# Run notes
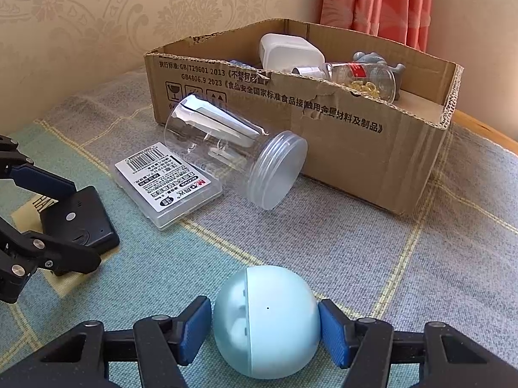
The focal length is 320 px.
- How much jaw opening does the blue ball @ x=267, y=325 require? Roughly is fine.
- 4 cm
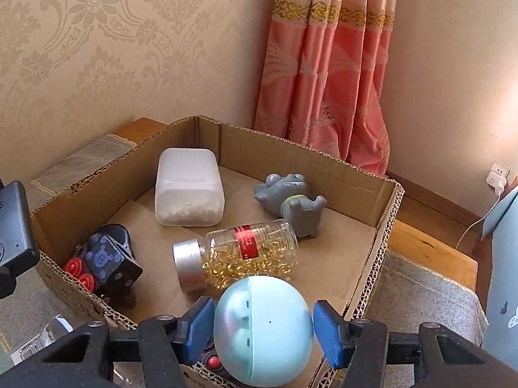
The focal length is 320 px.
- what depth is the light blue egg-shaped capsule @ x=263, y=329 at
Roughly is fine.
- 12 cm
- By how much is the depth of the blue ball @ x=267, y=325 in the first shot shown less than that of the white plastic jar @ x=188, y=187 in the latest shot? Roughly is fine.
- 15 cm
